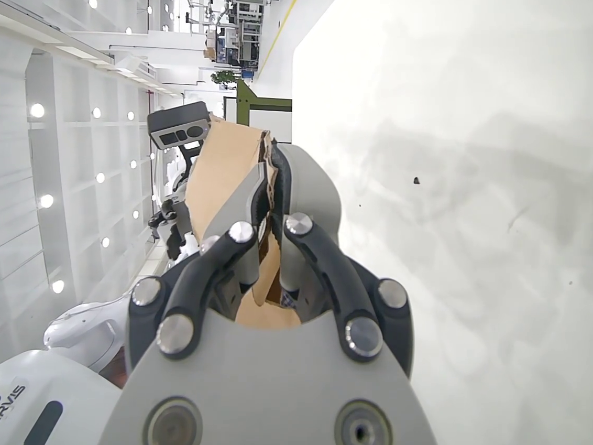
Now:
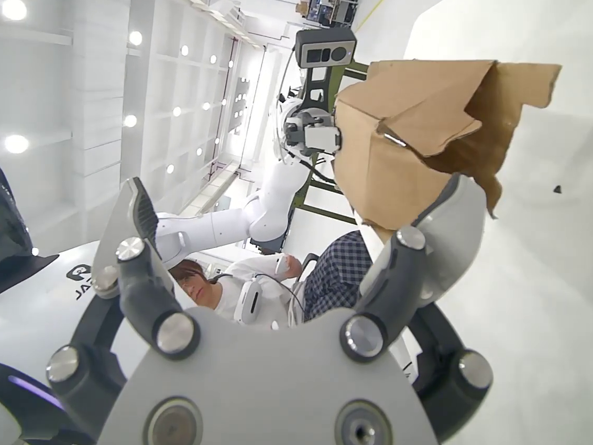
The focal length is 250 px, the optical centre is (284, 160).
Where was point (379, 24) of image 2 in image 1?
[283, 57]
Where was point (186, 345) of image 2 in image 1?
on the gripper
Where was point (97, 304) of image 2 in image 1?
on the gripper
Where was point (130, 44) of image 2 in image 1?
[31, 118]
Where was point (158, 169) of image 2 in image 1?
[92, 246]
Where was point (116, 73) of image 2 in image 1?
[19, 153]
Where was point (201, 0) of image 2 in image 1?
[105, 61]
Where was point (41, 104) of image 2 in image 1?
out of view
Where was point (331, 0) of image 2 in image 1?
[235, 43]
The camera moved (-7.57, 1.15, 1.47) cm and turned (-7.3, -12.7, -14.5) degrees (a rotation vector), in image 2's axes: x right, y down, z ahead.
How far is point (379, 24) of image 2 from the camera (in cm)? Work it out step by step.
Same point in image 1: (283, 57)
Lens distortion: small
Corrected for the turn = (283, 57) rotated by (7.3, 12.7, 14.5) degrees = (374, 24)
Disparity in x = 374 - 379 = -5 px, too small to triangulate
Depth: about 267.0 cm
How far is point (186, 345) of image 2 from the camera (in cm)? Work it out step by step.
Same point in image 1: it moves with the camera, so can't triangulate
Depth: about 5.3 cm
